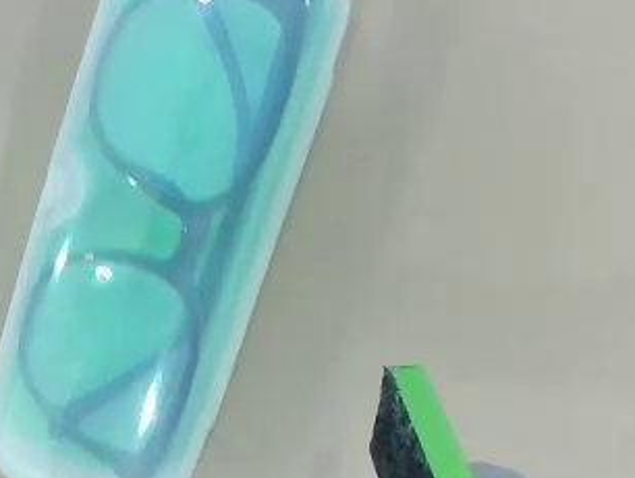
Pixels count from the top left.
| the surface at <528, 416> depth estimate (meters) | 0.22 |
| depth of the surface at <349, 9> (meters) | 0.20 |
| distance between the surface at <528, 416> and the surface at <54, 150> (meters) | 0.16 |
